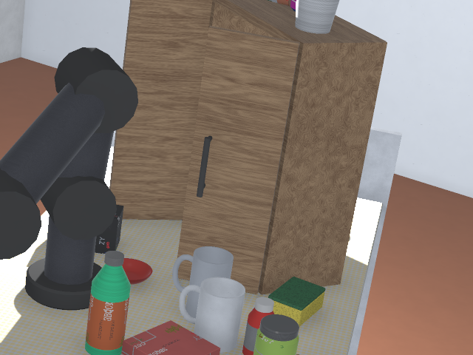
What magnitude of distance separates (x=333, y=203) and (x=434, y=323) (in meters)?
1.62

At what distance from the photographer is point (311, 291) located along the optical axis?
211.8 centimetres

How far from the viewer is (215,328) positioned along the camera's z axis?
1.93 m

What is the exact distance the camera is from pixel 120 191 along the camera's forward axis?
2354 mm

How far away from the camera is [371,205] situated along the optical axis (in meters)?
2.65

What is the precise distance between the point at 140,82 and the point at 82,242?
40.9 cm

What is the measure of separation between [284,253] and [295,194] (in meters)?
0.12

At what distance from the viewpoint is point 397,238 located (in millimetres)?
4246

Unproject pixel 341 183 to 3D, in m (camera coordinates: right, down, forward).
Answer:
(0.190, 0.011, 2.153)

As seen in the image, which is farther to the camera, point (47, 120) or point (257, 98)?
point (257, 98)

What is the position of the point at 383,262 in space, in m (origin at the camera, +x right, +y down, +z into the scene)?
(0.501, 0.289, 4.039)

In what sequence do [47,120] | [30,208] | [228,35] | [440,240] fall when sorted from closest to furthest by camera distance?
[30,208] → [47,120] → [228,35] → [440,240]

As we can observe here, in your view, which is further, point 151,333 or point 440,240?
point 440,240

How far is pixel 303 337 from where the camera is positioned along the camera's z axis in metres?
2.04

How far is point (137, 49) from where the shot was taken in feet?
7.37

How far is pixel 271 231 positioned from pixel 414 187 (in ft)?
8.88

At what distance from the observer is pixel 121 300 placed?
185.3cm

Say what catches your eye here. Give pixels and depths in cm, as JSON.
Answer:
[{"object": "bottle", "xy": [108, 308], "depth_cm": 184.9}, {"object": "jar", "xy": [277, 336], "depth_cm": 175.8}]
